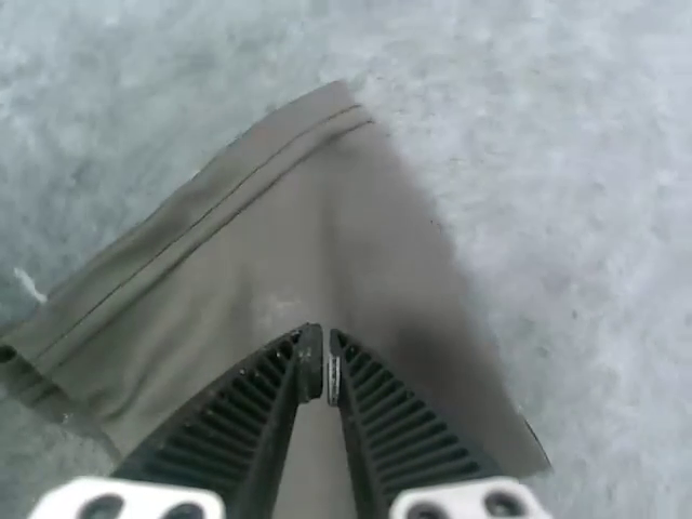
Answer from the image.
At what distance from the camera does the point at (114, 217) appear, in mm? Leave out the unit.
190

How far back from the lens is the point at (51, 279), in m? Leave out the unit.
0.188

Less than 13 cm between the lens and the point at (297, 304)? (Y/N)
N

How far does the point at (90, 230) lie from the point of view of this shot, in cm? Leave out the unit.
18.9

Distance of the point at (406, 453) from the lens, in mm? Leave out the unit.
88

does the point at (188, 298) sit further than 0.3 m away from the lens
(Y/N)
N

